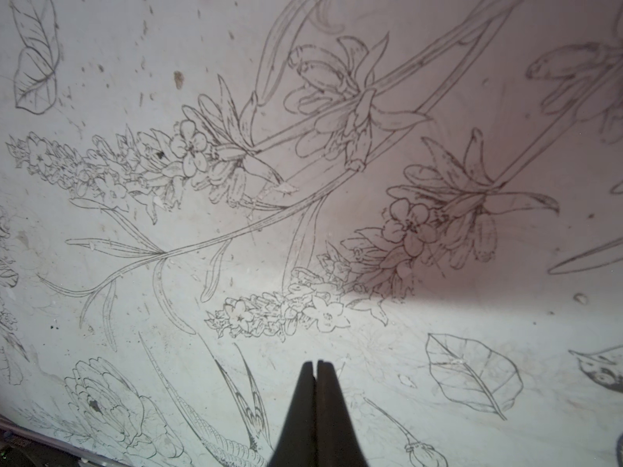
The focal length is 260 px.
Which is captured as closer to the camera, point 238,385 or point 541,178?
point 541,178

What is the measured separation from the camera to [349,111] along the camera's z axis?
3.71 inches

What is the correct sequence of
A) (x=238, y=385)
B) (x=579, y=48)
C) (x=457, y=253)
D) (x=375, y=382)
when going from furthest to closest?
(x=238, y=385), (x=375, y=382), (x=457, y=253), (x=579, y=48)

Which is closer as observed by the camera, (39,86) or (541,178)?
(541,178)

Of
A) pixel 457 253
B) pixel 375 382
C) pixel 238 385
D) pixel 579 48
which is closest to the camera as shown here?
pixel 579 48

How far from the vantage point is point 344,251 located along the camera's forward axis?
0.373 feet

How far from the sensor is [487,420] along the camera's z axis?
4.68 inches

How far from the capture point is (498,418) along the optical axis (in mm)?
117

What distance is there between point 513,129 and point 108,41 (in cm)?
16.5

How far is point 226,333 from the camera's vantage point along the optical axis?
156 millimetres

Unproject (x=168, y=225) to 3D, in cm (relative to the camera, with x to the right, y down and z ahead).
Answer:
(-7.6, -0.4, 14.2)

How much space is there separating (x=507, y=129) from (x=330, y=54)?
0.06 metres

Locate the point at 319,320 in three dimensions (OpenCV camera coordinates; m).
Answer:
(0.004, 0.040, 0.131)

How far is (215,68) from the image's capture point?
10.5cm

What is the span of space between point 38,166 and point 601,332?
285mm

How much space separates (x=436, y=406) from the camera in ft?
0.41

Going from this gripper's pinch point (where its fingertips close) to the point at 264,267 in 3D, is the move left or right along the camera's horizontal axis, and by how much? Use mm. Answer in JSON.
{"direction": "left", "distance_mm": 27}

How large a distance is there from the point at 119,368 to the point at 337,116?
23.9 cm

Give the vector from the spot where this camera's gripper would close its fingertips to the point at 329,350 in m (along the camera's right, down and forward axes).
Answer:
(0.006, 0.007, 0.039)

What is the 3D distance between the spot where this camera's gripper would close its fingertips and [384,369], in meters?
0.05

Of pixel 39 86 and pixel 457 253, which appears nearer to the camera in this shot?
pixel 457 253

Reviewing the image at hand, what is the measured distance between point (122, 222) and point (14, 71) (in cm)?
8.9

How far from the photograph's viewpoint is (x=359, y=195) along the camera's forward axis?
103 mm

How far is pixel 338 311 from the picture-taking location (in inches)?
4.93

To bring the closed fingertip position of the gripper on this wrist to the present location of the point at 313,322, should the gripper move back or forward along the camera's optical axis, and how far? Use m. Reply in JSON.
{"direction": "forward", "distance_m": 0.036}

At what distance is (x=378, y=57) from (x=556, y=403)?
0.14 m

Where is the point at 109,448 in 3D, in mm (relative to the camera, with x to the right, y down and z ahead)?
(-200, 200, 270)
